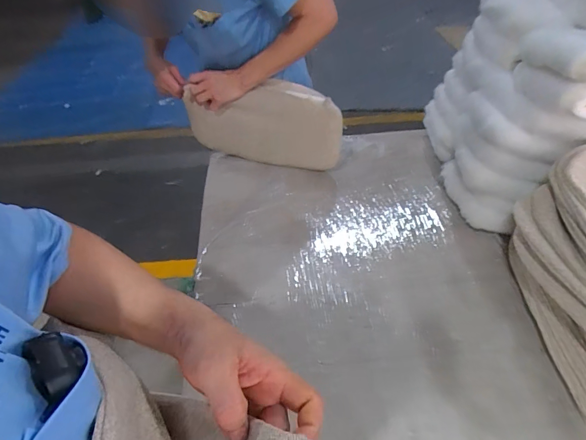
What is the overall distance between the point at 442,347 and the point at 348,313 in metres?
0.177

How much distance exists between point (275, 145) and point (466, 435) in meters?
0.776

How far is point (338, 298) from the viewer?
750mm

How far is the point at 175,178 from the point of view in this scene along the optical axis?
7.586ft

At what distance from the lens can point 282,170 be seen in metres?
1.051

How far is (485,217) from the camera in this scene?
831mm

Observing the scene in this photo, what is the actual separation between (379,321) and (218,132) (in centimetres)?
69.3

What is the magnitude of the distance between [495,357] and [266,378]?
51.5cm

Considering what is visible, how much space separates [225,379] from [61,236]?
9.55 inches

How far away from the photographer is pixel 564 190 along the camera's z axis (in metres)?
0.604

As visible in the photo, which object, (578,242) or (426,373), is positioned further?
(426,373)

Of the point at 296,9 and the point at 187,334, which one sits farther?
the point at 296,9

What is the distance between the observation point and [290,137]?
3.223ft

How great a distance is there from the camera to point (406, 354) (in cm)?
65.1

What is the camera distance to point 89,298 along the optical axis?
363 mm

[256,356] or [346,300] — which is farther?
[346,300]

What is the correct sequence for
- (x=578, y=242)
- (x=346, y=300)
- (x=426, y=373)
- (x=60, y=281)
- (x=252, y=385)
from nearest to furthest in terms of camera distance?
1. (x=252, y=385)
2. (x=60, y=281)
3. (x=578, y=242)
4. (x=426, y=373)
5. (x=346, y=300)

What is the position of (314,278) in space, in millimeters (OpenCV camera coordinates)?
(47, 127, 784)

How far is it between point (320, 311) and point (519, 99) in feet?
1.884

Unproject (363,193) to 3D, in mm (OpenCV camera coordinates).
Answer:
(185, -69, 952)

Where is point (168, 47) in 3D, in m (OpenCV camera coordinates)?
(-0.341, -0.474, 1.002)

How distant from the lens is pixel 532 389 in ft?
1.969

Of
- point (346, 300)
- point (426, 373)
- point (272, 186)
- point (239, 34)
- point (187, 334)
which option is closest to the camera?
point (187, 334)
